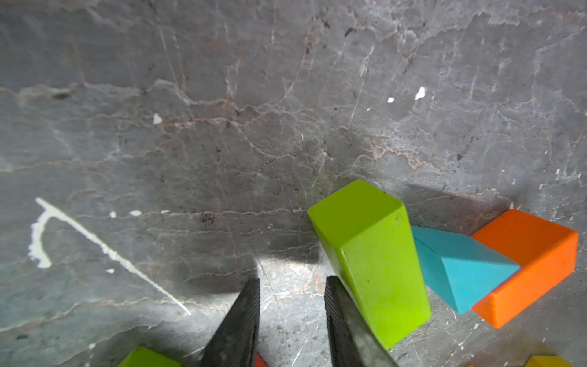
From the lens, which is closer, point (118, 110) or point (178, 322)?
point (118, 110)

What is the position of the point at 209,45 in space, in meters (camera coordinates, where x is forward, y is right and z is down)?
(0.068, -0.028, -0.041)

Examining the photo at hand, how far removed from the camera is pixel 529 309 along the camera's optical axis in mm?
177

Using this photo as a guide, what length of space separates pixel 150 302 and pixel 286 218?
65 mm

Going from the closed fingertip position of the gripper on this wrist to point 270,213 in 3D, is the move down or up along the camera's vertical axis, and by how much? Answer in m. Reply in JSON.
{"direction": "up", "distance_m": 0.036}

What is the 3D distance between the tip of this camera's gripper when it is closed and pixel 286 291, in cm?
0.9

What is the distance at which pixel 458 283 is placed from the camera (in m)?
0.090

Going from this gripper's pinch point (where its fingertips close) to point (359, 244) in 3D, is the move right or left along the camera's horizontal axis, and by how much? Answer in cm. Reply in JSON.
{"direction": "right", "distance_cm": 2.2}

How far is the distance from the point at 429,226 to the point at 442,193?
1.9cm

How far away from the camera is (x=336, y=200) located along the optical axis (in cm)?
9.0

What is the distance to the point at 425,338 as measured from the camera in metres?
0.146

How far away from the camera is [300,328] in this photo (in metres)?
0.111

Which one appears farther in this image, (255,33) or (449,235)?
(449,235)

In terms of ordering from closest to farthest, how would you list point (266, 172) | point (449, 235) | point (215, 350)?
point (215, 350) → point (266, 172) → point (449, 235)

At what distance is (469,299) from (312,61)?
12.1cm

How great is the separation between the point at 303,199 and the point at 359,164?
0.099 ft

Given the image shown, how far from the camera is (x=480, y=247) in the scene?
0.105 metres

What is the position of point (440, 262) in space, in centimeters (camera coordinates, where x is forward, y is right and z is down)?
(8.7, 6.2, 3.4)

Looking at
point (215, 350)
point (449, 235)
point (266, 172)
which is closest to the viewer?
point (215, 350)

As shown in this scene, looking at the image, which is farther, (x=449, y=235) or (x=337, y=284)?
(x=449, y=235)

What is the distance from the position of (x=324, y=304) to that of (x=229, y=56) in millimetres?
118

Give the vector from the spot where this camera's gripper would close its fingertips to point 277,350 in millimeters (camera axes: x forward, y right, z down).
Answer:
(16, -9, 37)

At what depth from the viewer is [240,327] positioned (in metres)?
0.074

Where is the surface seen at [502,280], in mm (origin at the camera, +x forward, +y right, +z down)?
(98, 100, 46)

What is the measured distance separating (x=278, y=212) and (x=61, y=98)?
3.11 inches

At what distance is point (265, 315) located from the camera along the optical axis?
10.3 centimetres

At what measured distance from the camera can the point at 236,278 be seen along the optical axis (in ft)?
0.307
